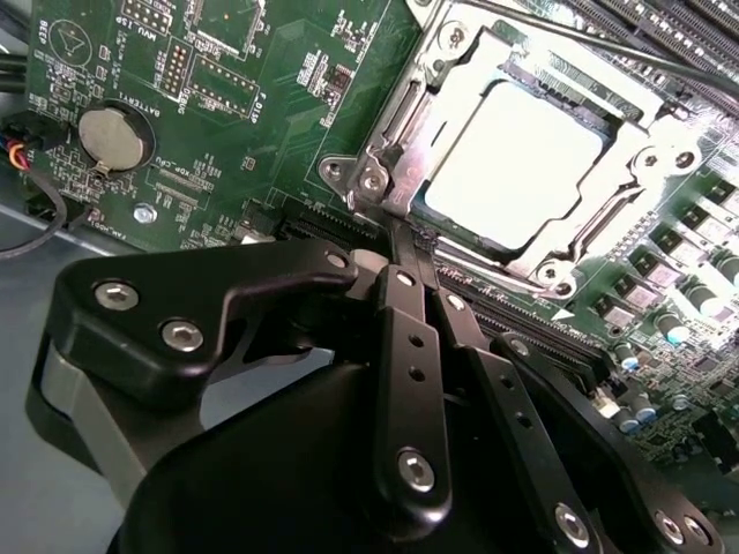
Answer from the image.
Question: Estimate how far from the lens the thin lever rod at (601,45) is.
Answer: About 12.2 cm.

Question: Depth comparison between the point at (635,278) and the point at (273,84): which is farther?
Answer: The point at (635,278).

Question: Judging from the image, how far is the coin battery at (112,136) from the cpu cover at (625,186)?
Answer: About 16.2 cm.

Question: How far into the scene is the coin battery at (112,136), counting from the camera?
Answer: About 14.1 cm.

Question: Along the viewing direction, how far away is the cpu cover at (625,186)?
Answer: About 14.4 cm.

Question: Give the 3D distance separating the thin lever rod at (601,45) and the point at (312,241).
Answer: About 9.4 cm.

